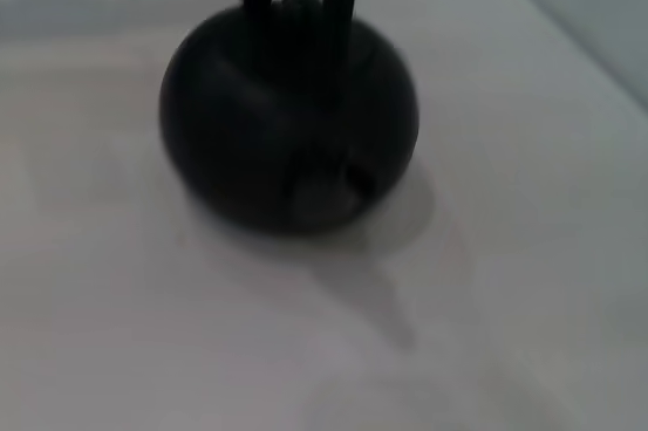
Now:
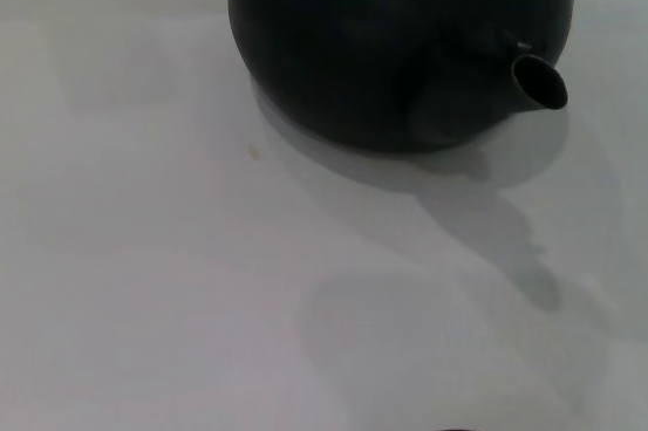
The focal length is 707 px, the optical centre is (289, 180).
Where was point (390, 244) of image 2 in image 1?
[288, 304]
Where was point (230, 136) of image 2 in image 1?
[163, 225]
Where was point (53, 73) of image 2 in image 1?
[20, 182]
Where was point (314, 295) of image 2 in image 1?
[226, 347]
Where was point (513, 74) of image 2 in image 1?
[349, 172]
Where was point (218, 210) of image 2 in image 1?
[152, 284]
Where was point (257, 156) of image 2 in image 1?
[184, 240]
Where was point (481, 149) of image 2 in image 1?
[364, 227]
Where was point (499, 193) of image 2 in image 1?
[376, 262]
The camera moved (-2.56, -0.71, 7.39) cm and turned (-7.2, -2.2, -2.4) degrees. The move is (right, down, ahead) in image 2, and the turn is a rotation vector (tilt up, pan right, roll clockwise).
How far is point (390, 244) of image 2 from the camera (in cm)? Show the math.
Match in image 1: (288, 304)
Lens distortion: small
Corrected for the turn = (288, 304) rotated by (7.2, 2.2, 2.4) degrees = (312, 214)
Parallax in x = 312 - 390 = -78 px
Pixels from centre = 312 - 289 = 23 px
Depth = (focal length × move right - pixels from centre × move ahead) / parallax = (707 × (-2.56) - 23 × 7.39) / (-78) = (-1809.92 - 169.97) / (-78) = -1979.89 / (-78) = 25.4 cm
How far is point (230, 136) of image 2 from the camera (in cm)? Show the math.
Match in image 1: (163, 225)
Lens distortion: small
Corrected for the turn = (163, 225) rotated by (7.2, 2.2, 2.4) degrees = (191, 131)
Parallax in x = 191 - 230 = -39 px
Pixels from centre = 191 - 289 = -98 px
Depth = (focal length × move right - pixels from centre × move ahead) / parallax = (707 × (-2.56) - (-98) × 7.39) / (-39) = (-1809.92 - (-724.22)) / (-39) = -1085.7 / (-39) = 27.8 cm
